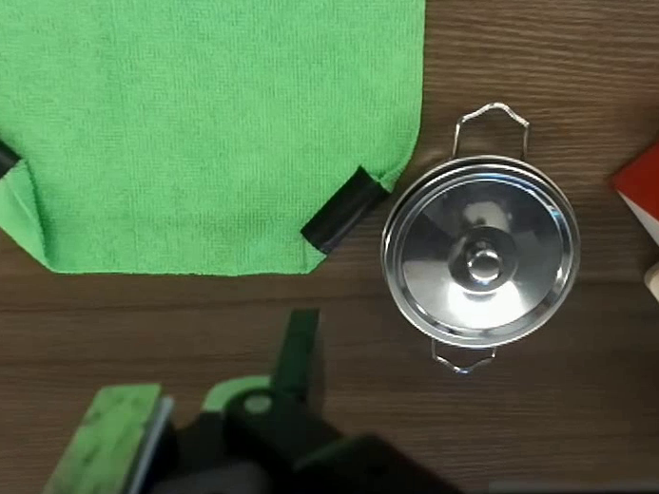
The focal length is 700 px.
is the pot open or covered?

It's covered with its lid.

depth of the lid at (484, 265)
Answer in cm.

36.2 cm

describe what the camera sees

A green cloth with black tape on its corners and a lidded metal pot sit on a dark wood surface, with a red and white object at the right edge and blurry gripper parts at the bottom.

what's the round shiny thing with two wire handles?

It's a small metal pot.

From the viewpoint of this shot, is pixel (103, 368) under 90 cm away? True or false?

true

